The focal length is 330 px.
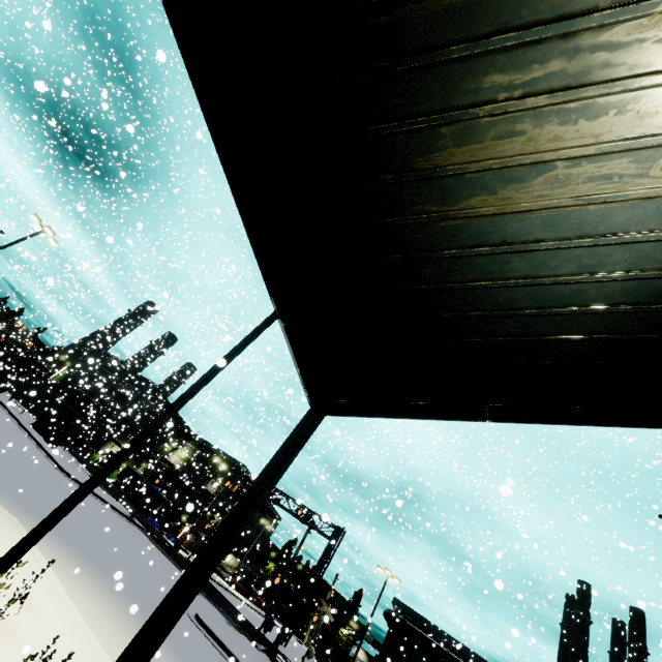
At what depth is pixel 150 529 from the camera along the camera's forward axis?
33.5 m

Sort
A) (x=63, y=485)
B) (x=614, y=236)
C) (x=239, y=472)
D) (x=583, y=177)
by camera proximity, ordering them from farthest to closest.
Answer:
(x=239, y=472) > (x=63, y=485) > (x=614, y=236) > (x=583, y=177)

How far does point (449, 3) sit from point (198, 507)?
2711 inches

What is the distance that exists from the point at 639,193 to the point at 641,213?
227 millimetres

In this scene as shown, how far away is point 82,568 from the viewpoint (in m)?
10.8

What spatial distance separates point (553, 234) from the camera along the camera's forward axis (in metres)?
3.68

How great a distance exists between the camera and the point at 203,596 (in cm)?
2520

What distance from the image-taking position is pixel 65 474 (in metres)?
24.8

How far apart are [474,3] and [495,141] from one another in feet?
3.49

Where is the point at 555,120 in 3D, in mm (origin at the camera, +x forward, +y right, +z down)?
(3033, 2062, -1929)

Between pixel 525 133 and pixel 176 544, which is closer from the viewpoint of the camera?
pixel 525 133

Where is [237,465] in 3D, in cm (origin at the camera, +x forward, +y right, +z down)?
(6081, -1720, 2480)

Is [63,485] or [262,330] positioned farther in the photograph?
[63,485]

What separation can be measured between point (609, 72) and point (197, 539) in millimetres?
67834

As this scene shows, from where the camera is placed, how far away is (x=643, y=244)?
3.59 m

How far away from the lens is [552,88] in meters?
2.89

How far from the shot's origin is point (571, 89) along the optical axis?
2.88 m

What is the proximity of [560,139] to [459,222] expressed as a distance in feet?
3.65

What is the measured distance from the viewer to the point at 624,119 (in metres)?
2.95

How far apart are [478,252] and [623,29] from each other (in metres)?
2.05

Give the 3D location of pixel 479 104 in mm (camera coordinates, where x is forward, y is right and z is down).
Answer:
(3059, 1372, -2088)

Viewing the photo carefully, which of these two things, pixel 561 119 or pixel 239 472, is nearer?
pixel 561 119

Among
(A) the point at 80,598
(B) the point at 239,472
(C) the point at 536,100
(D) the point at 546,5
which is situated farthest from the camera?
(B) the point at 239,472
